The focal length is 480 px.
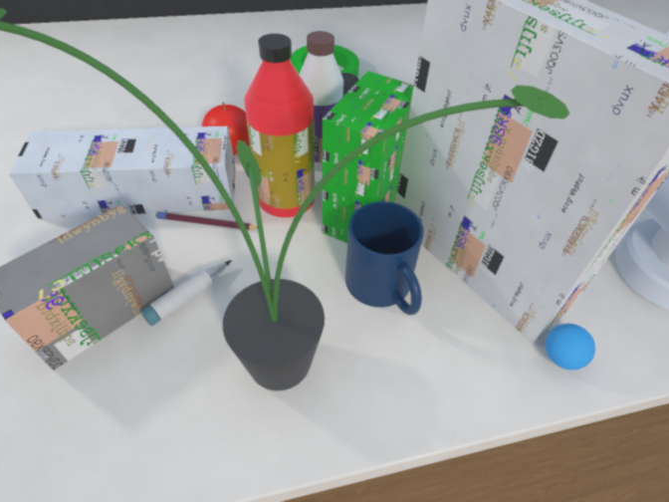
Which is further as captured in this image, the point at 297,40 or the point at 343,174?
the point at 297,40

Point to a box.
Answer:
(537,173)

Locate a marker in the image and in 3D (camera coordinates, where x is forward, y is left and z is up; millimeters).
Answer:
(181, 294), at (468, 148, -42)

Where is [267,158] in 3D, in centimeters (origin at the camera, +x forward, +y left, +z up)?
(49.7, 6.9, 9.6)

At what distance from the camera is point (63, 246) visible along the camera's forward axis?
1.363ft

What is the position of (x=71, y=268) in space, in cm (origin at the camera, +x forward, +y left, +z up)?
(40.1, 21.6, -1.4)

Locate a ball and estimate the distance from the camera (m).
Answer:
[569,347], 0.415 m

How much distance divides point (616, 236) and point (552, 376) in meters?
0.149

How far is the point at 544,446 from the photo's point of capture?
1.049 m

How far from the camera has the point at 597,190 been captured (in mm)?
327

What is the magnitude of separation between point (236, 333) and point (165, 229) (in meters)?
0.220

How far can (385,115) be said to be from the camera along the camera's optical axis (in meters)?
0.433

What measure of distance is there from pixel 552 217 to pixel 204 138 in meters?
0.377

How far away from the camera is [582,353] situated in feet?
1.353

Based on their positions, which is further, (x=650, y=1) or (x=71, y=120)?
(x=650, y=1)

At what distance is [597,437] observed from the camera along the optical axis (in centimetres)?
106.3

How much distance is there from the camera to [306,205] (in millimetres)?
285

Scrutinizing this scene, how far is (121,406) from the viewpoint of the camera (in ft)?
1.356

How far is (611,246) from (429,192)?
0.174m

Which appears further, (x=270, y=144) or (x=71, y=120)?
(x=71, y=120)
